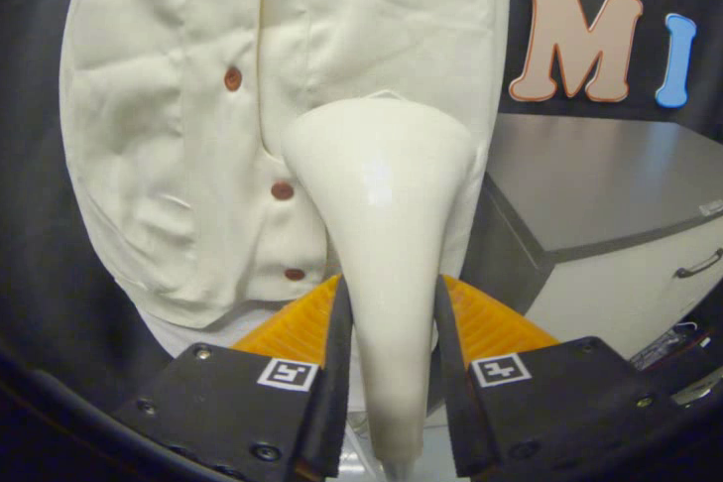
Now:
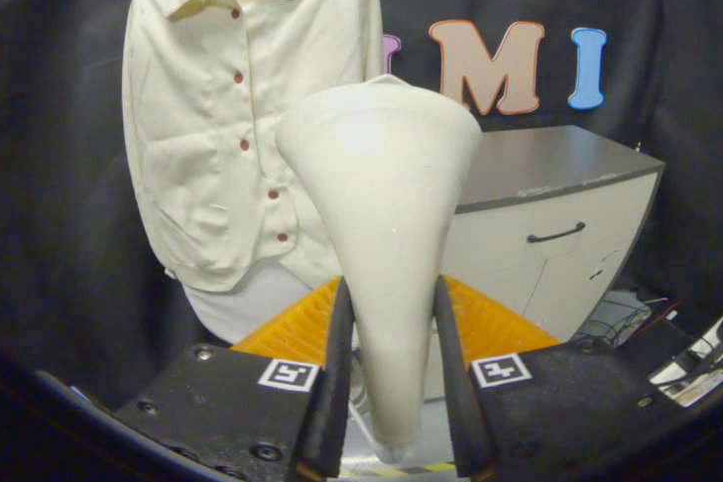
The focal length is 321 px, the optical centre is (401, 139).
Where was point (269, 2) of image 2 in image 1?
out of view
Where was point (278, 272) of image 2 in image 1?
hidden
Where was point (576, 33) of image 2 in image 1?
[670, 18]
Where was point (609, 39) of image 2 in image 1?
[698, 32]
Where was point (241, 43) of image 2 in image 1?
out of view
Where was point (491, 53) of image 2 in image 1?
[588, 21]
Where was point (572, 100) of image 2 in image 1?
[659, 95]
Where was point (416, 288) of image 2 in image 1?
moved
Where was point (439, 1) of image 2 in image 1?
out of view
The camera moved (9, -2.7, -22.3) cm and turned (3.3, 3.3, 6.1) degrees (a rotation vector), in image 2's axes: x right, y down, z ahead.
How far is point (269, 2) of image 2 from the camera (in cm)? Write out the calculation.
Match in image 1: out of view, so can't triangulate
Depth ≈ 37.0 cm
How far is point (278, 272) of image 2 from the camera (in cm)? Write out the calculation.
Match in image 1: hidden, so can't triangulate
Depth ≈ 43.5 cm
